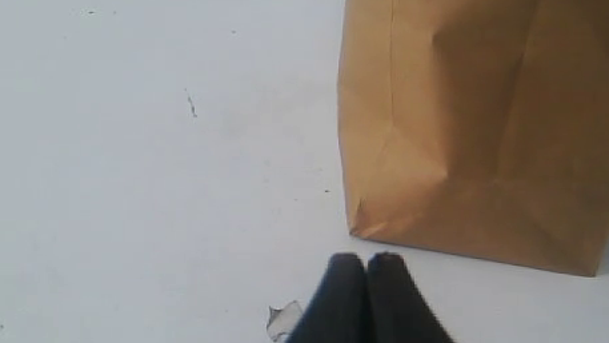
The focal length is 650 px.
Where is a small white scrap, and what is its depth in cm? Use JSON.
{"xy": [284, 318], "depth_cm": 33.1}
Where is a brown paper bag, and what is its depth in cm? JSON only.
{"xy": [516, 50], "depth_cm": 29.3}
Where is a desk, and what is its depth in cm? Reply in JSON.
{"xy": [91, 131], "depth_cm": 45.6}
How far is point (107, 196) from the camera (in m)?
0.40
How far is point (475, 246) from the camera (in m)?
0.37
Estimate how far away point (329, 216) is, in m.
0.40
